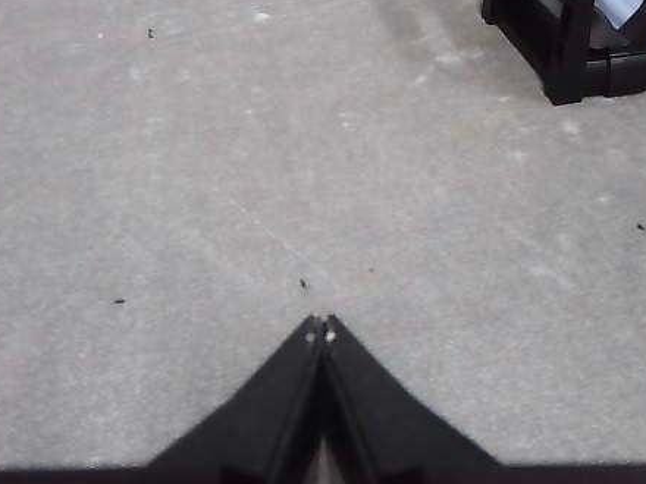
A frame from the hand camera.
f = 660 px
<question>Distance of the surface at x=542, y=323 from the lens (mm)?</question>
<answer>249 millimetres</answer>
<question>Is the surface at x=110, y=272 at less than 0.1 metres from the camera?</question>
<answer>No</answer>
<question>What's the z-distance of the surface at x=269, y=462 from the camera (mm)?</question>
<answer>81 millimetres</answer>
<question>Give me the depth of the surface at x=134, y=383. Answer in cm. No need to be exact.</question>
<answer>24 centimetres</answer>
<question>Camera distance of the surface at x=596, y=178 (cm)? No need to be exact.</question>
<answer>31 centimetres</answer>
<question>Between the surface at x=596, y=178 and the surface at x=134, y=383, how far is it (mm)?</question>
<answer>222 millimetres</answer>
